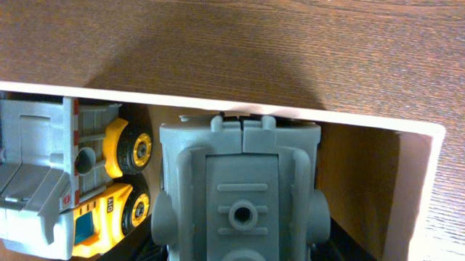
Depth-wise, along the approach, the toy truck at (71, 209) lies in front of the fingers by 0.014 m.
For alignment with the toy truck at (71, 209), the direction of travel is left.
